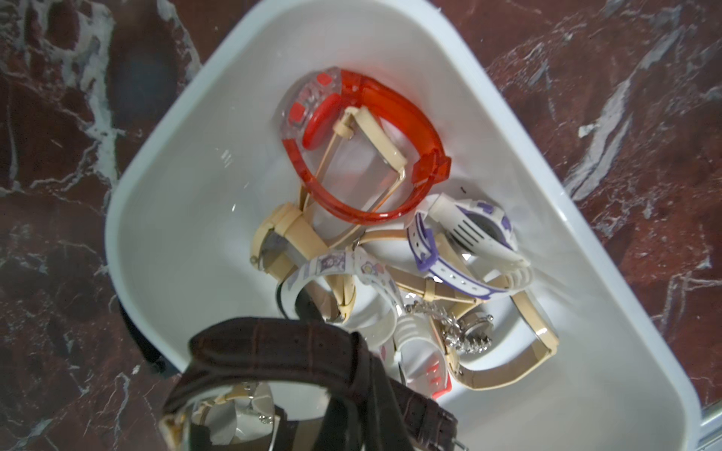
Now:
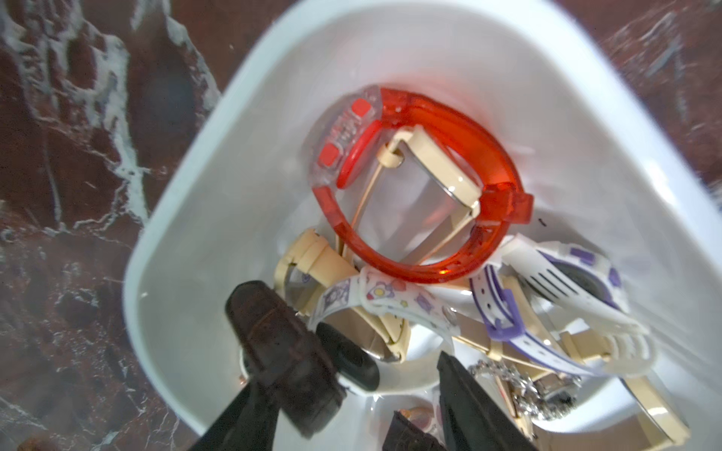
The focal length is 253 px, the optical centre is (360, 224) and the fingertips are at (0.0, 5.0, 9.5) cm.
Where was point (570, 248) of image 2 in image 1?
[477, 202]
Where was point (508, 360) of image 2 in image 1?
[439, 300]
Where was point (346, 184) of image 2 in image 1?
[311, 146]
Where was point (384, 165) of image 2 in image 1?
[338, 134]
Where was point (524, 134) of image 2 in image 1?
[444, 115]
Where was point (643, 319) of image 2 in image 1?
[527, 257]
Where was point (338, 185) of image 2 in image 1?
[304, 143]
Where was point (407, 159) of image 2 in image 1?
[357, 133]
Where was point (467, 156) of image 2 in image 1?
[406, 131]
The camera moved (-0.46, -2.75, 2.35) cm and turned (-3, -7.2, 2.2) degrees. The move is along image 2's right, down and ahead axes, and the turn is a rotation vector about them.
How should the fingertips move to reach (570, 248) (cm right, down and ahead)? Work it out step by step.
In image 1: (477, 202)
Lens distortion: small
With the camera's turn undone = (477, 202) rotated by (3, 7.2, -2.2) degrees = (518, 181)
Disparity in y = 181 - 248 = -67 px
Pixels from centre = 181 - 224 = -43 px
Depth = (focal length * move down - pixels from centre * move ahead) / disparity = (253 * (-2.75) - (-43) * 2.35) / (-67) = (-695.75 - (-101.05)) / (-67) = -594.7 / (-67) = 8.9 cm
Right of the camera = (x - centre x) * depth / focal length = (570 - 360) * 8.9 / 253 = 7.4 cm
Down from the camera = (y - centre y) * depth / focal length = (248 - 224) * 8.9 / 253 = 0.8 cm
From the fingertips = (right, down, depth) - fingertips = (7.4, 0.8, 8.9) - (0.0, 5.0, 9.5) = (7.4, -4.2, -0.6) cm
Is that point where the fingertips would close? no
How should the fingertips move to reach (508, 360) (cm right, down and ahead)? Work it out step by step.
In image 1: (439, 300)
Lens distortion: small
With the camera's turn undone = (439, 300) rotated by (3, 7.2, -2.2) degrees = (477, 285)
Disparity in y = 285 - 360 = -75 px
Pixels from centre = 285 - 224 = 61 px
Depth = (focal length * move down - pixels from centre * move ahead) / disparity = (253 * (-2.75) - 61 * 2.35) / (-75) = (-695.75 - 143.35) / (-75) = -839.1 / (-75) = 11.2 cm
Right of the camera ~ 6.6 cm
Down from the camera ~ 5.7 cm
From the fingertips = (right, down, depth) - fingertips = (6.6, 5.7, 11.2) - (0.0, 5.0, 9.5) = (6.6, 0.7, 1.7) cm
Is that point where the fingertips would close? no
